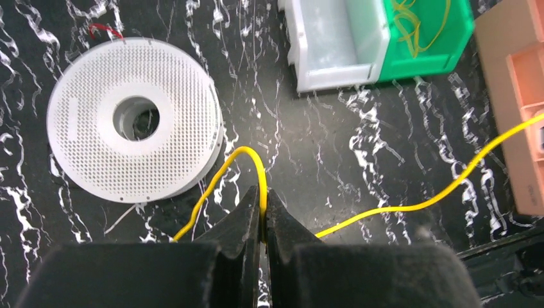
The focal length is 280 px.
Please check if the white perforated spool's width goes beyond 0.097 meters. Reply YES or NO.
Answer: YES
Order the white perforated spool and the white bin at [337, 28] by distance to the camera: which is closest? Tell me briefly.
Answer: The white perforated spool sits closer.
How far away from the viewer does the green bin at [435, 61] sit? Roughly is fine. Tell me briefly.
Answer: I'd estimate 0.40 meters.
